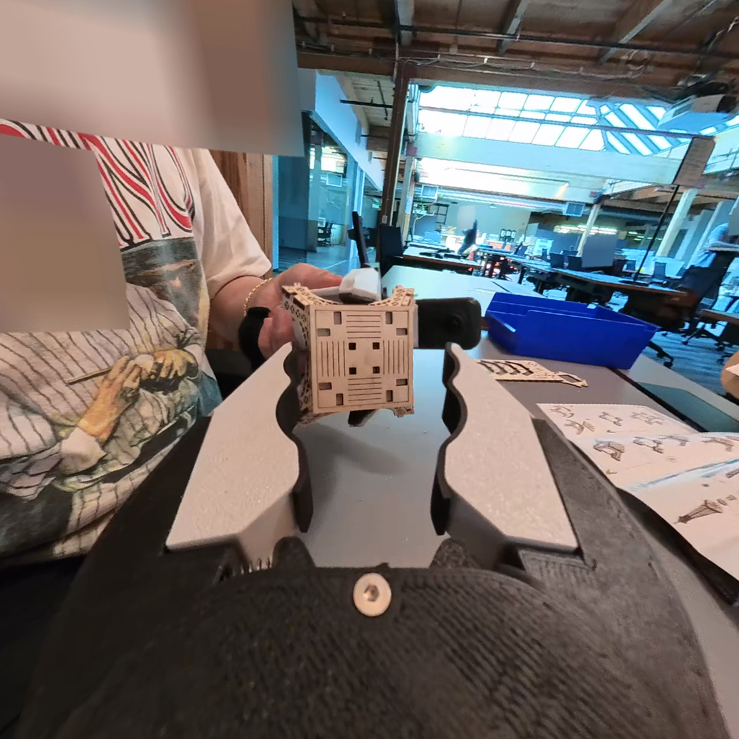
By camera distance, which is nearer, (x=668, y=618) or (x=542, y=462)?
(x=668, y=618)

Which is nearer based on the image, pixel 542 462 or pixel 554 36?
pixel 542 462

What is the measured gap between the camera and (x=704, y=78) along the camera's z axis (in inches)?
146.14

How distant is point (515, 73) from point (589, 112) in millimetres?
1790

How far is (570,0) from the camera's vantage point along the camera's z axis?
331.8 centimetres

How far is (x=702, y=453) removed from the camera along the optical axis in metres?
0.329

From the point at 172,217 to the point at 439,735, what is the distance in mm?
375

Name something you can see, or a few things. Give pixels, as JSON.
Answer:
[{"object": "grey table", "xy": [516, 393]}]

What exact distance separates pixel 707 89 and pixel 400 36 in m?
3.544

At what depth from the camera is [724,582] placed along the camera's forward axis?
0.234 m

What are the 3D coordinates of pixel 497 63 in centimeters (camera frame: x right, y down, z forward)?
(156.0, -371.0, 391.8)

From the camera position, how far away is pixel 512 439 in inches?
3.24

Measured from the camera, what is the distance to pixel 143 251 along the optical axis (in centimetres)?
27.1

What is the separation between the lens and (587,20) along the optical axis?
3530 millimetres

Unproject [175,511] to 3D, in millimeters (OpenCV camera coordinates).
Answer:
(-40, 29, 65)

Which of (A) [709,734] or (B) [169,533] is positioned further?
(B) [169,533]

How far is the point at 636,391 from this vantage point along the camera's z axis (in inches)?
23.17

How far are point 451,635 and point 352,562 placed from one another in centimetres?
20.5
